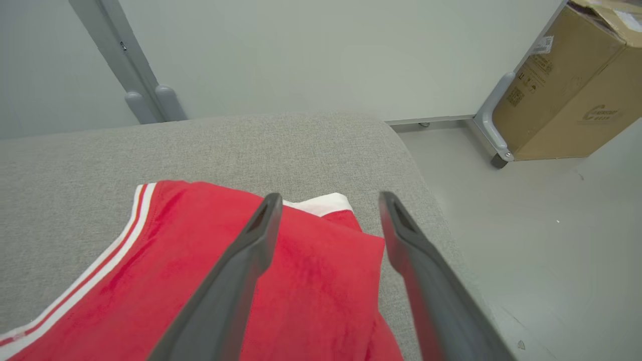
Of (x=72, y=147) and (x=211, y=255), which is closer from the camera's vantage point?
(x=211, y=255)

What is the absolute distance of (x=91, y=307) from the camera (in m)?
0.15

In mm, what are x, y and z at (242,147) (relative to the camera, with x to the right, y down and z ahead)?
(-87, -38, 276)

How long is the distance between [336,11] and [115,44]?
416 mm

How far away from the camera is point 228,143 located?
11.03 inches

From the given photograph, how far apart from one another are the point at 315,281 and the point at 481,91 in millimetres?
740

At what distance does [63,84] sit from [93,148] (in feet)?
1.19

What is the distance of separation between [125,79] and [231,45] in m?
0.23

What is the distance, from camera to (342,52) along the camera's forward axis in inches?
20.64

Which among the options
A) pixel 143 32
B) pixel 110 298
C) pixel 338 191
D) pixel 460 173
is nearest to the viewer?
pixel 110 298

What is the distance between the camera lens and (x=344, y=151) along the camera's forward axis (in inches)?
11.05

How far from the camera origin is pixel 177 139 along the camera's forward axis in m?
0.28

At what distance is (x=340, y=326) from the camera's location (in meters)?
0.14

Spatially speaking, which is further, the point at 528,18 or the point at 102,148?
the point at 528,18

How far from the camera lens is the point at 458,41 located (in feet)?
1.77

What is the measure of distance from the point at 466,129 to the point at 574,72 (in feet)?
1.01

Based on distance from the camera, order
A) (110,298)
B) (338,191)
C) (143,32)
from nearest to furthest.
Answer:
(110,298), (338,191), (143,32)

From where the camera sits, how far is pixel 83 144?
0.881ft

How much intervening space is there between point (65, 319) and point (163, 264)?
67 mm

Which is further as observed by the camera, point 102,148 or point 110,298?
point 102,148

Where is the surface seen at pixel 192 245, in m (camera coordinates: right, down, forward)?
(-0.091, 0.046, 0.175)

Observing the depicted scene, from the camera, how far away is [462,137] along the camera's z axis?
0.78 meters

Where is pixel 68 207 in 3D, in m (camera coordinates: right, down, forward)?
(-0.233, 0.024, 0.218)
